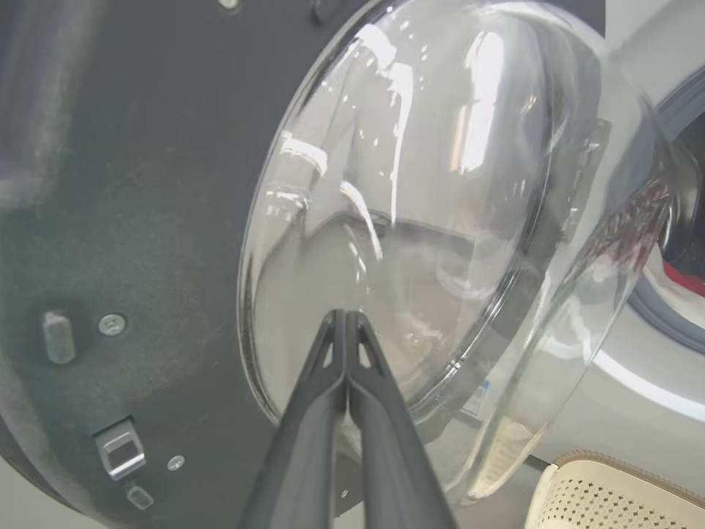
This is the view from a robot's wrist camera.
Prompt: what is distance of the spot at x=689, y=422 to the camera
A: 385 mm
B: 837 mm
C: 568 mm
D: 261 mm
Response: A: 385 mm

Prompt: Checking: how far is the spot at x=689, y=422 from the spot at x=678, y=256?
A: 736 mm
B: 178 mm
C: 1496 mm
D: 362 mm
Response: B: 178 mm

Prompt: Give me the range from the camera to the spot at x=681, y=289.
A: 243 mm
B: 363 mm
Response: B: 363 mm

